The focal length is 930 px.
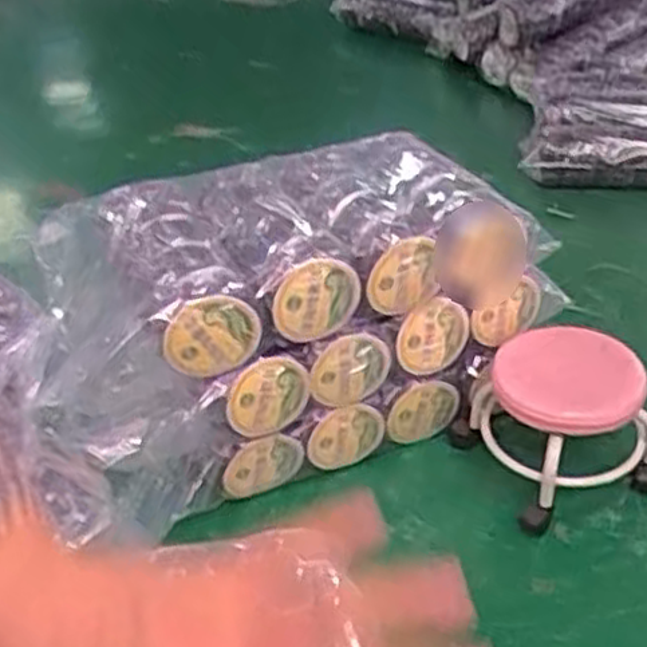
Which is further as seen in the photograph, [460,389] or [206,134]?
[206,134]

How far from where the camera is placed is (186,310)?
1405 mm

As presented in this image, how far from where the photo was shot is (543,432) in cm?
160.9

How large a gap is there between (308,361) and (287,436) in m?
0.16

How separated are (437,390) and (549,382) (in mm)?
230

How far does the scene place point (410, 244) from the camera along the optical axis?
1.50 m

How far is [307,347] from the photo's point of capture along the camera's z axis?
1.53 m

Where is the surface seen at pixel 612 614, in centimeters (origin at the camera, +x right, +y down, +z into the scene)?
(46.2, 46.4, 146.8)

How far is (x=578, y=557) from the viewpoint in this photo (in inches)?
60.76

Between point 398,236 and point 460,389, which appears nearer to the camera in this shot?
point 398,236

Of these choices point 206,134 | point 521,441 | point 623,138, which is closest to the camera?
point 521,441

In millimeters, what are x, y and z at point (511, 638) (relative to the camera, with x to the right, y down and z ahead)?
(294, 494, 1451)

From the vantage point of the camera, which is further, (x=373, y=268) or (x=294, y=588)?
(x=373, y=268)

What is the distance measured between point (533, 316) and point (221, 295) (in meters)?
0.63

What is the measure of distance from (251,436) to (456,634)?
50.99 inches

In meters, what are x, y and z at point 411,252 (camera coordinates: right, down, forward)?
(0.145, -0.116, 1.510)

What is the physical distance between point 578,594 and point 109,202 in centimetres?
104.0

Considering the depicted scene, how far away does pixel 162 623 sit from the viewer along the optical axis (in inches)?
12.40

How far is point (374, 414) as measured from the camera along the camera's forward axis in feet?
5.56

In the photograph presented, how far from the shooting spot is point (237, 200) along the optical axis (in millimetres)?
1613

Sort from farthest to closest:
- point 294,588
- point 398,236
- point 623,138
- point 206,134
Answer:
1. point 206,134
2. point 623,138
3. point 398,236
4. point 294,588

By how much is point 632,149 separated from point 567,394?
1.17m

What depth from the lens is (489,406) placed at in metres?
1.71
